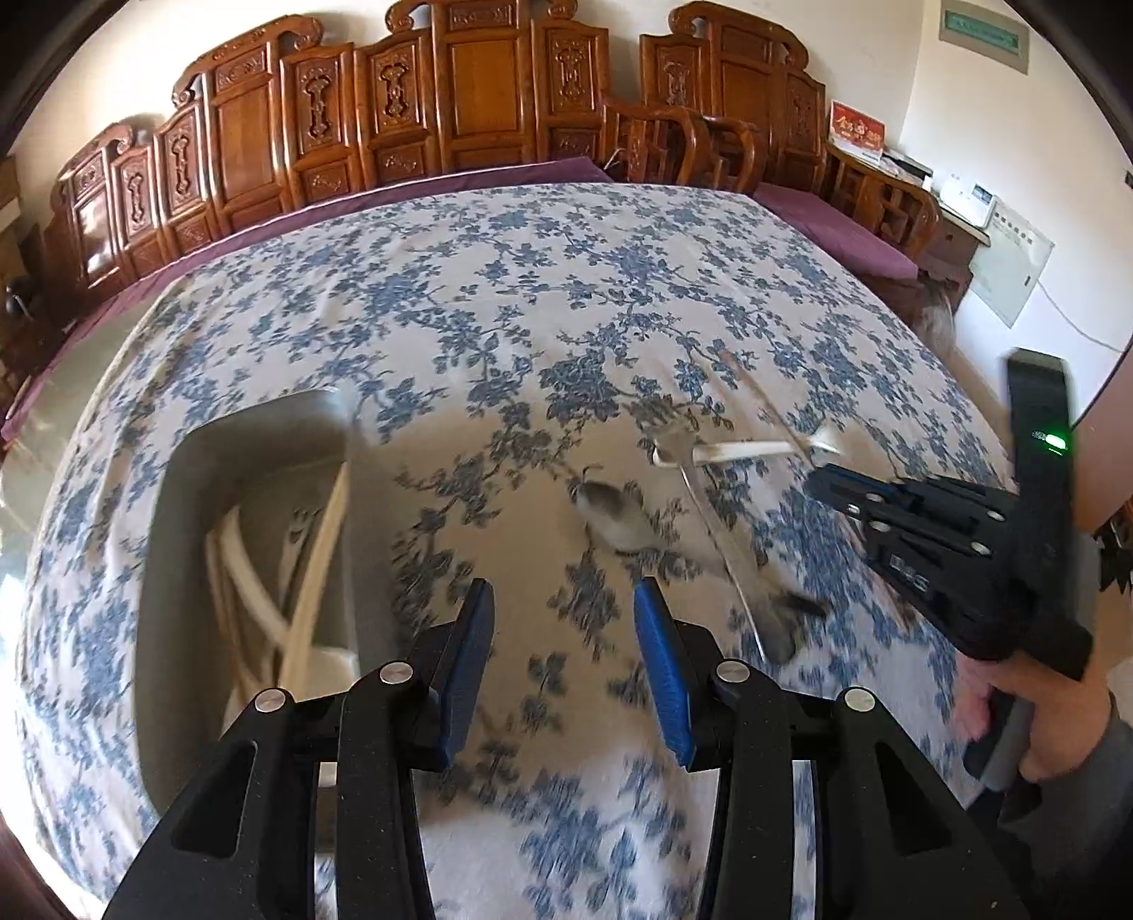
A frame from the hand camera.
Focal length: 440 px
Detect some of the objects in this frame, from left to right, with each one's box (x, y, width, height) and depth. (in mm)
wooden chopstick: [204, 531, 55, 174]; 153 mm
metal fork: [276, 507, 45, 104]; 203 mm
wooden chopstick: [278, 464, 70, 232]; 145 mm
metal spoon: [571, 481, 156, 96]; 219 mm
metal fork: [647, 423, 150, 242]; 183 mm
white spoon: [650, 423, 193, 45]; 233 mm
purple seat cushion: [753, 183, 165, 98]; 760 mm

